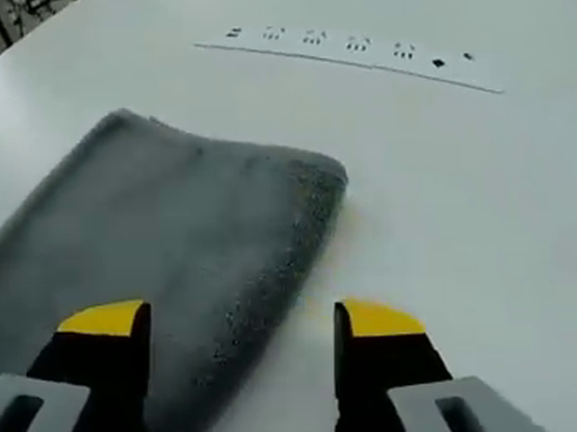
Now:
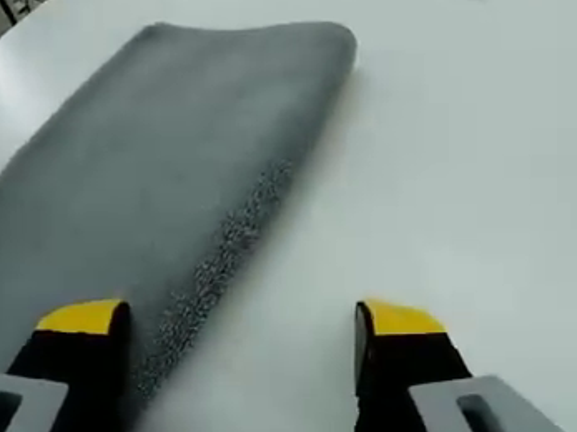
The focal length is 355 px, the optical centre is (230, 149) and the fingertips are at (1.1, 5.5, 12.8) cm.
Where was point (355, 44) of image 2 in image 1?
[344, 180]
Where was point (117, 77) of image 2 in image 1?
[81, 173]
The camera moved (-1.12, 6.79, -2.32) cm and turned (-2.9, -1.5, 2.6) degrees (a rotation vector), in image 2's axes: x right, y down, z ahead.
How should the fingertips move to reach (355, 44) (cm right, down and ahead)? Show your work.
Same point in image 1: (344, 180)
Lens distortion: too large to triangulate
Depth by eye: about 19.7 cm
Right of the camera: about 7.4 cm
Down from the camera: about -6.3 cm
Offset = (right, down, depth) - fingertips = (7.4, -6.3, 19.7) - (1.1, 5.5, 12.8) = (6.3, -11.8, 6.9) cm
Is that point where the fingertips would close? no
